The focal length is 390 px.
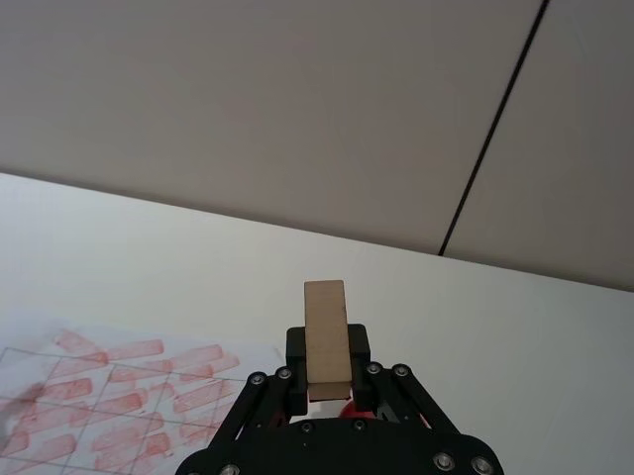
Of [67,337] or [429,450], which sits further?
[67,337]

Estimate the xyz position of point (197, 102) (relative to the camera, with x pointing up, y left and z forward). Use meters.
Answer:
(0.123, 0.110, 0.352)

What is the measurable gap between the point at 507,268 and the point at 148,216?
0.375 meters

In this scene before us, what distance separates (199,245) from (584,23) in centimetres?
35.5

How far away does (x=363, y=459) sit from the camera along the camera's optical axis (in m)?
0.100

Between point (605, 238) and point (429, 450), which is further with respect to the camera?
point (605, 238)

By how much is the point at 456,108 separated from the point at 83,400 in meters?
0.357

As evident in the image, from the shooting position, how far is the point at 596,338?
0.353m

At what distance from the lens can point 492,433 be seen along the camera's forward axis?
28.6 cm

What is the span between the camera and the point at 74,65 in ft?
1.146

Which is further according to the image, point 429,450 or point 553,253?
point 553,253

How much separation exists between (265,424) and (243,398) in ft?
0.058

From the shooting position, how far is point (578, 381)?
12.73 inches

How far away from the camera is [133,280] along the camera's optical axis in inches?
13.36

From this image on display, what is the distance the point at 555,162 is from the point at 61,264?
0.442m

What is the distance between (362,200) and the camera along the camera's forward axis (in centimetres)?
38.5

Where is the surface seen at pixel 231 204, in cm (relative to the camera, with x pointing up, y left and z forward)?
(3.5, 9.3, 41.5)

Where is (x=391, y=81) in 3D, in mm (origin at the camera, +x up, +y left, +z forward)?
(126, -59, 314)

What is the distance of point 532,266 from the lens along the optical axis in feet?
1.310

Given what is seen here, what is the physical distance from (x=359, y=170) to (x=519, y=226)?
16.4cm

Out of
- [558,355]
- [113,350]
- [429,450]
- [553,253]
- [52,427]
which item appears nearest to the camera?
[429,450]

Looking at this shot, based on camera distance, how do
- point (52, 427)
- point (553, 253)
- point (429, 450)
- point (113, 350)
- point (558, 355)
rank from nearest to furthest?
point (429, 450), point (52, 427), point (113, 350), point (558, 355), point (553, 253)

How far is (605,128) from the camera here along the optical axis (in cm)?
30.8
